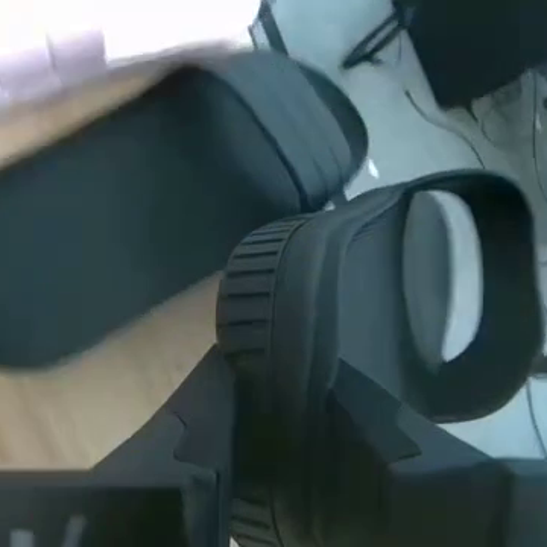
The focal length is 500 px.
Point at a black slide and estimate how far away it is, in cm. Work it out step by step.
Position in the image: (101, 225)
Edges: (90, 124), (181, 289)
Size in the image = sqrt((181 - 90)^2 + (289 - 124)^2) = 188 px
Real size ≈ 8.2 cm
Distance from the camera = focal length * real size / size in the image = 500 * 8.2 / 188 = 21.8 cm
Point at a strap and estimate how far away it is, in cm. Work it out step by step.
Position in the image: (263, 76)
Edges: (243, 53), (337, 187)
Size in the image = sqrt((337 - 243)^2 + (187 - 53)^2) = 164 px
Real size ≈ 8.1 cm
Distance from the camera = focal length * real size / size in the image = 500 * 8.1 / 164 = 24.7 cm
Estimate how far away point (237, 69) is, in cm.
22.0
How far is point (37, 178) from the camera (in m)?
0.196
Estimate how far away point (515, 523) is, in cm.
4.0
